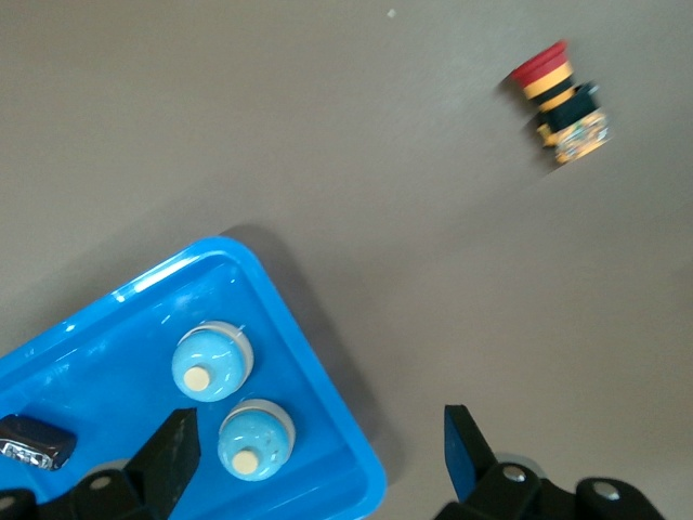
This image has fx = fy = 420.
**Find the depth of the point at (278, 205).**
About 33.9 cm from the camera.

**Q: distance between the point at (278, 205) and the point at (224, 369)?**
I get 13.8 cm.

**Let me check the distance from the point at (146, 464) to the point at (567, 323).**
Around 32.8 cm.

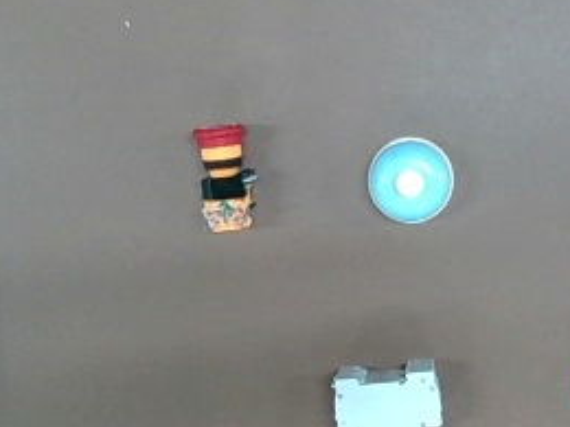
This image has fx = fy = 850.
**Find the depth of the point at (500, 329).**
About 63.6 cm from the camera.

**Q: distance between the point at (500, 329) and the point at (557, 425)?**
I get 8.8 cm.

**Let me check the distance from the point at (189, 322) to the point at (97, 386).**
Around 8.9 cm.

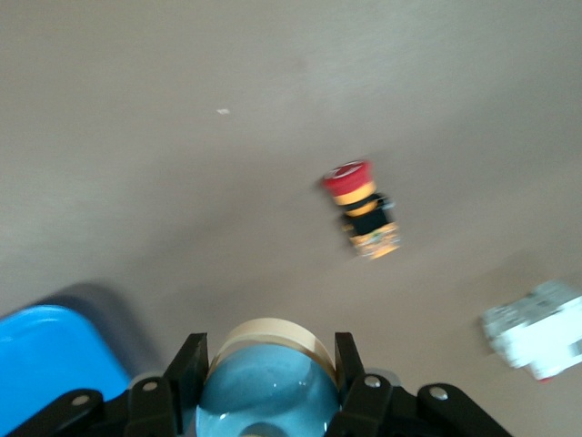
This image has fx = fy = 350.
**Find the depth of the point at (427, 145).**
About 30.0 cm from the camera.

**Q: distance between the point at (270, 383) and the point at (320, 400)?**
I get 2.0 cm.

**Let me check the distance from the point at (375, 131) to the point at (563, 271).**
Around 23.4 cm.

